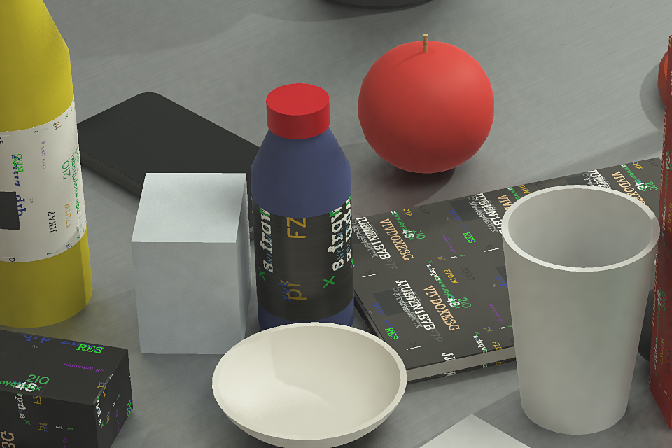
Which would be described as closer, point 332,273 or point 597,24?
point 332,273

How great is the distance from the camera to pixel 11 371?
1.100 meters

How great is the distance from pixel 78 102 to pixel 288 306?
275 mm

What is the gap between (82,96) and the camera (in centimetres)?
138.4

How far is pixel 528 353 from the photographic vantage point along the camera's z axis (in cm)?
109.1

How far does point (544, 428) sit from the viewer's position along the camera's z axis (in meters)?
1.112

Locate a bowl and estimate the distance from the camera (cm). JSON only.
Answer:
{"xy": [309, 384], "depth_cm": 113.9}

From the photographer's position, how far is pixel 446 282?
3.930 ft

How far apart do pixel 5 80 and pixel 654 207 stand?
0.356m

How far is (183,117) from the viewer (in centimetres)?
134.5

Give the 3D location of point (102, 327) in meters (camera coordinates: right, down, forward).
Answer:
(-0.117, 0.052, 1.190)

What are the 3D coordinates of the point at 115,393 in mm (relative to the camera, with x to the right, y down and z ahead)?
(-103, 79, 1104)

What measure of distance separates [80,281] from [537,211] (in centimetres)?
24.3

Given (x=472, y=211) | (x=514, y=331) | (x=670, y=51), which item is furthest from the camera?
(x=472, y=211)

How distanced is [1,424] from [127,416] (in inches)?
2.44

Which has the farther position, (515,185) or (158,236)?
(515,185)

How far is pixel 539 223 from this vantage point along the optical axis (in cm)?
110.5

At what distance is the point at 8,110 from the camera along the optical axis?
44.16 inches

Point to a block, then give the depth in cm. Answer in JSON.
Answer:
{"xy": [192, 262], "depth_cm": 113.9}
